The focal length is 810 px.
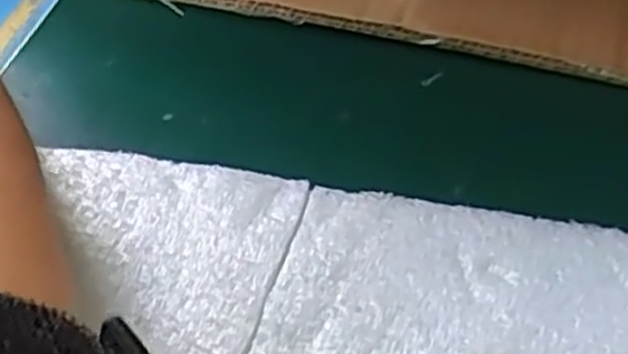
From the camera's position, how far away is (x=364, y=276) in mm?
235

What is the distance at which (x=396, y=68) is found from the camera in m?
0.326

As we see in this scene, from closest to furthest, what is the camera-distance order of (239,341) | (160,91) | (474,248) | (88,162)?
(239,341) < (474,248) < (88,162) < (160,91)

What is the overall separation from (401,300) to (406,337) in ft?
0.038

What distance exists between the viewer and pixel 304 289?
23.2 centimetres

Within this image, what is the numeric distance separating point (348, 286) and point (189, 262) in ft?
0.152

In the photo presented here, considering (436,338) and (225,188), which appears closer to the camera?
(436,338)

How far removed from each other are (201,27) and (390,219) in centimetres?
14.1

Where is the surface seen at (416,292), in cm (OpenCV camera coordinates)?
(2.8, 3.2, 23.2)

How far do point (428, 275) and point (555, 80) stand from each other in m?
0.123

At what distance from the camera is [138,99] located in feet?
1.063

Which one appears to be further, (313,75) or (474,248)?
(313,75)

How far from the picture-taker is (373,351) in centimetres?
21.9

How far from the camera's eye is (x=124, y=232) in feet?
0.806

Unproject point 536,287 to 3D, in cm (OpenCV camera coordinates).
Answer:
(6.2, 3.1, 23.3)

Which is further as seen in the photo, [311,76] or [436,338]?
[311,76]

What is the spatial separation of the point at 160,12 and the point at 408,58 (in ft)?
0.362

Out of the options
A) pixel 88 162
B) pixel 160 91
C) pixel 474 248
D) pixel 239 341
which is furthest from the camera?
pixel 160 91

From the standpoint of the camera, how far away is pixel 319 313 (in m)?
0.227

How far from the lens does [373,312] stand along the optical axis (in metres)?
0.228

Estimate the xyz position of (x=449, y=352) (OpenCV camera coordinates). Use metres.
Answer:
(0.035, 0.045, 0.218)

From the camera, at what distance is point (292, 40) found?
0.340m

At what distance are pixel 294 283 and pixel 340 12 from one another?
139mm
